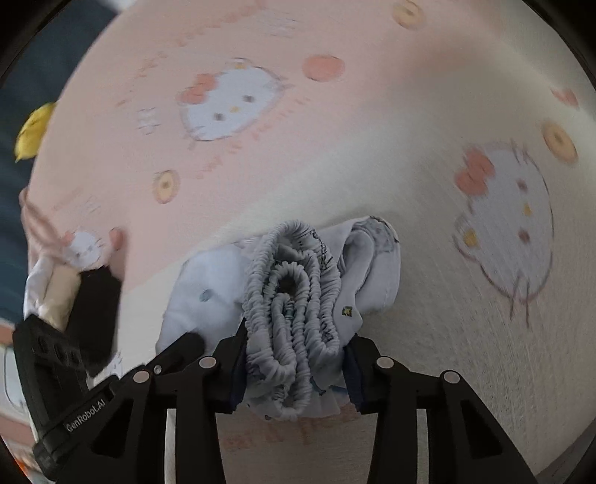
Question: For this image, determine the depth of point (213, 238). Answer in cm.
Answer: ~32.5 cm

Question: Estimate the camera's range to point (176, 176). Answer in cm.
Answer: ~37.0 cm

Question: When you look at this picture and think about how far things are from the camera, which would you say is nearer, point (160, 380) or point (407, 150)?
Answer: point (160, 380)

Question: 9.1 cm — is point (466, 376) closer than that to the camera? Write 1 for yes and 0 for no.
Answer: 0

